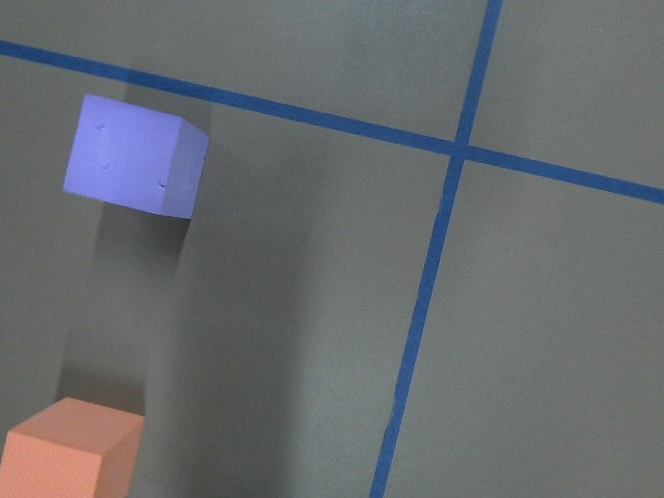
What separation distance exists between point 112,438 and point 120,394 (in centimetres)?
4.5

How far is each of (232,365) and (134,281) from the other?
9.5cm

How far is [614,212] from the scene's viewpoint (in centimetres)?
34.2

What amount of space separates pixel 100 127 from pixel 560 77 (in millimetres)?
311

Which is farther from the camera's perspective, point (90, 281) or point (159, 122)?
point (90, 281)

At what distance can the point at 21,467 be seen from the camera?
11.40 inches

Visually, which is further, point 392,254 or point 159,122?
point 392,254

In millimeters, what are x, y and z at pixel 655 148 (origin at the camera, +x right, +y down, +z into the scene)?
(231, -70, 341)

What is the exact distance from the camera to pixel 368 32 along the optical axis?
0.343 meters

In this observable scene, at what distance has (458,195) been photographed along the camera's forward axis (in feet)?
1.130

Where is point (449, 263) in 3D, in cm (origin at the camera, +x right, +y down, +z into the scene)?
(8.5, 1.1, 34.6)

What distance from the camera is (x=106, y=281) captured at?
351mm

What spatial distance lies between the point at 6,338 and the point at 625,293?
453 millimetres

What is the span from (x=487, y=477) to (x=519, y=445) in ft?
0.109

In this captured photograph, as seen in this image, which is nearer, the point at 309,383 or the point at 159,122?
the point at 159,122

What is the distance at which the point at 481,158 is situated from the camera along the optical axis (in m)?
0.344

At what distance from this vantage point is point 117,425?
33.1 centimetres

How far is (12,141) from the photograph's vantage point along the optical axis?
0.350 metres

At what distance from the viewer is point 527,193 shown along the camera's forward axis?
1.127 feet

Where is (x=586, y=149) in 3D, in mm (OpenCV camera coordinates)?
(182, -70, 342)

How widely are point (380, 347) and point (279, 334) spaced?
0.074 meters
